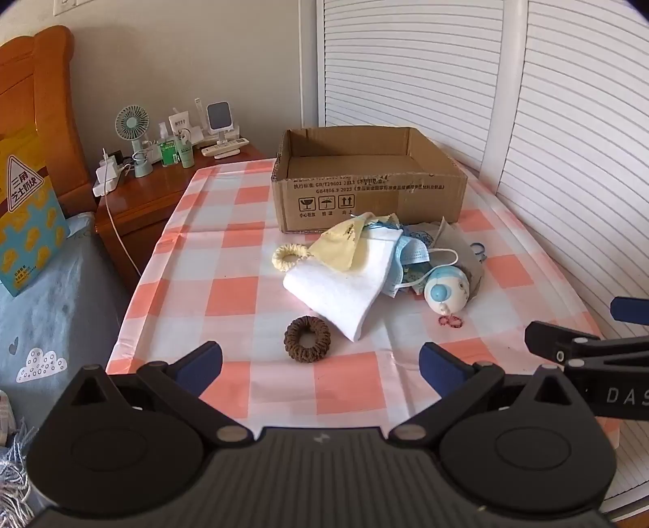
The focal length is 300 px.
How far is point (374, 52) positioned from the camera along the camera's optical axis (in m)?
0.667

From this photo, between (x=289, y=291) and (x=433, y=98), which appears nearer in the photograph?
(x=289, y=291)

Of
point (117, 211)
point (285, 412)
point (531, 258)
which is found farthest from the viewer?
point (117, 211)

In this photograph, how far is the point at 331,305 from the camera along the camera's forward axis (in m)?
0.270

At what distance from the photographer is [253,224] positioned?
407 mm

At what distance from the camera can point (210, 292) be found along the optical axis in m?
0.314

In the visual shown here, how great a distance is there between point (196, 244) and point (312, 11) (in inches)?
38.16

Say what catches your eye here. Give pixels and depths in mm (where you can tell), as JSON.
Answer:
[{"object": "tabletop", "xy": [227, 284], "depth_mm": 324}, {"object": "cardboard box", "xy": [364, 199], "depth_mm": 356}, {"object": "blue face mask", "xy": [409, 260], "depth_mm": 264}, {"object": "white folded cloth", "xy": [344, 284], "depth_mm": 269}, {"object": "brown hair tie", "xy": [307, 338]}]

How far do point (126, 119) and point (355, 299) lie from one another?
782 millimetres

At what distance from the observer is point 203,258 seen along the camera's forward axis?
0.355m

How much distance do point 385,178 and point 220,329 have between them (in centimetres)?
24.6

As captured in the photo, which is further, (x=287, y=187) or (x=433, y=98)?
(x=433, y=98)

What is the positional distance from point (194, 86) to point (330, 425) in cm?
102.4

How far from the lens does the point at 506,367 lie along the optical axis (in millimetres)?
227

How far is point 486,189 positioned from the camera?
1.566 ft

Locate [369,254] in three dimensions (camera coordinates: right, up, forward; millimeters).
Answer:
(44, 16, 272)

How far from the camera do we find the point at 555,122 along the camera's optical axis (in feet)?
1.092

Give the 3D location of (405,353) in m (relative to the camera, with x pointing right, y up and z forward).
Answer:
(0.074, -0.071, 0.252)
